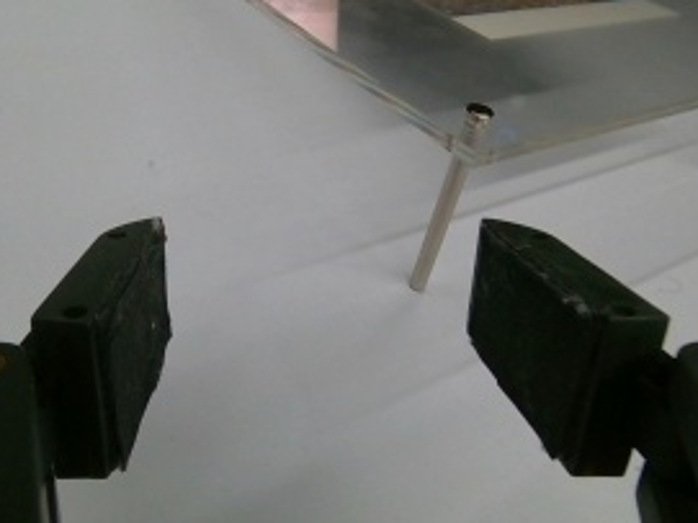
[INFO] distance camera to the surface at (65, 14): 0.251 m.
[INFO] the surface at (498, 32) behind the surface at (117, 511) (depth): 0.100 m.
[INFO] the surface at (86, 423) distance to camera: 0.070 m.
[INFO] depth at the surface at (431, 256): 0.196 m.
[INFO] closer to camera (the surface at (204, 449) vs the surface at (145, 112)): The surface at (204, 449).
